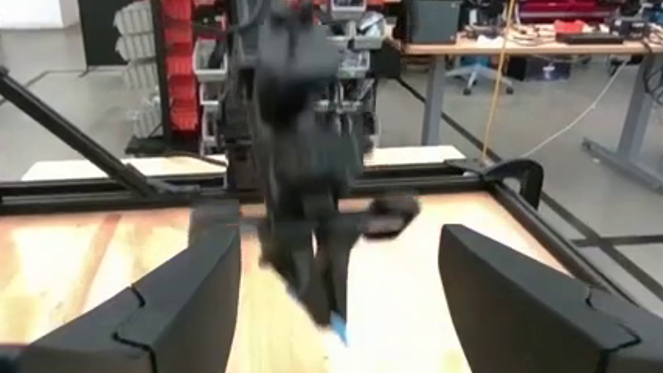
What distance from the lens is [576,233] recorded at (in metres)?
2.369

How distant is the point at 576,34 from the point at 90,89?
11.616 feet

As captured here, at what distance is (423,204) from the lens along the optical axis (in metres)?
0.731

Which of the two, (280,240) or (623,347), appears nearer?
(623,347)

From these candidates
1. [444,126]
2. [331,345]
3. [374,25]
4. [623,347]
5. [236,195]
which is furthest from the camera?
[444,126]

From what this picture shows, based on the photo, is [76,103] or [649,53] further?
[76,103]

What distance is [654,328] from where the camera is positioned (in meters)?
0.066

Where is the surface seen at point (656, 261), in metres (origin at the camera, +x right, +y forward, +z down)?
(1.337, 2.191, 0.308)

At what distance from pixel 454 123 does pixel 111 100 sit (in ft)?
8.581

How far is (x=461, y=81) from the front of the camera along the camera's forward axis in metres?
4.680

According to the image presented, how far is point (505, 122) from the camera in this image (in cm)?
377.5

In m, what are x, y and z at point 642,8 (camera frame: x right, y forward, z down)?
(1.920, 3.182, -1.108)

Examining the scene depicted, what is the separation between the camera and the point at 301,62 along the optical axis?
35.5cm

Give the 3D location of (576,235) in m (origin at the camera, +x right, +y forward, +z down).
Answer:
(1.098, 2.355, 0.217)

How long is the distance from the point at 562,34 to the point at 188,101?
6.468 ft

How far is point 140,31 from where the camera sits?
102.03 inches

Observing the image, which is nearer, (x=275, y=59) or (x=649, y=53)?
(x=275, y=59)

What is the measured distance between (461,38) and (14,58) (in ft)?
13.801

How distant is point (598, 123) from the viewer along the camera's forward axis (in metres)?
3.727

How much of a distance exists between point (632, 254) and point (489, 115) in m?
1.801

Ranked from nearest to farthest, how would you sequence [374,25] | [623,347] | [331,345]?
1. [623,347]
2. [331,345]
3. [374,25]

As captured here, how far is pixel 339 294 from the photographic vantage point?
36.8 centimetres

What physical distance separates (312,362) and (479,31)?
2391 mm
